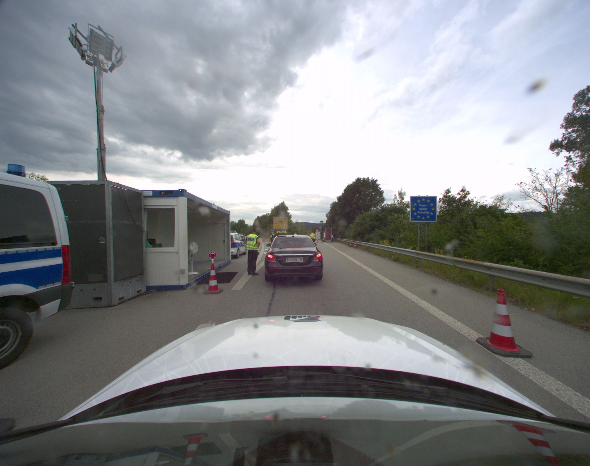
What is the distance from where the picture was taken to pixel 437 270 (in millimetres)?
8404

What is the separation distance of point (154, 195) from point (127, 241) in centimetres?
149

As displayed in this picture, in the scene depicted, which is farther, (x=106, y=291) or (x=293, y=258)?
(x=293, y=258)

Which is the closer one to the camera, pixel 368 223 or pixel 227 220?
pixel 227 220

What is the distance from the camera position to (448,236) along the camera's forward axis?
477 inches

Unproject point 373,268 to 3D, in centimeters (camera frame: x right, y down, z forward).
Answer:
(317, 155, 934)

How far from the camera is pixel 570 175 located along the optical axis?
7.34m

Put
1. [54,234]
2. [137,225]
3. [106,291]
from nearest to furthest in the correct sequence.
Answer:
[54,234] < [106,291] < [137,225]

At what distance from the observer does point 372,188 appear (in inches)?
1668

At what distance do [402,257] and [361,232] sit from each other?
1258 centimetres

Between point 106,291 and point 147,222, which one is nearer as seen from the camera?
point 106,291

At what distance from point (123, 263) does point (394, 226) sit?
18.7 meters

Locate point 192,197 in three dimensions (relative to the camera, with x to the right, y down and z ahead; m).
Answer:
(-3.27, -1.04, 6.77)

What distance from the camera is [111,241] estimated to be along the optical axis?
4.81 meters

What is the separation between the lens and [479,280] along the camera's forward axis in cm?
618

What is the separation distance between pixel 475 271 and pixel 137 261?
9.27m

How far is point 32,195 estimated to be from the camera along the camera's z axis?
3333mm

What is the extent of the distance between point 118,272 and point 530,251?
1305cm

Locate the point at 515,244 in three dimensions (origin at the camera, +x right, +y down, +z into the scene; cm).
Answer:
(767, 45, 781)

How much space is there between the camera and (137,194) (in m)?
5.90

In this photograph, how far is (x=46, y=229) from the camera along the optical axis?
10.1 ft

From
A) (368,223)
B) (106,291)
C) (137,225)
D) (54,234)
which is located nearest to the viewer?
(54,234)

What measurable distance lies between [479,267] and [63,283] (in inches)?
352
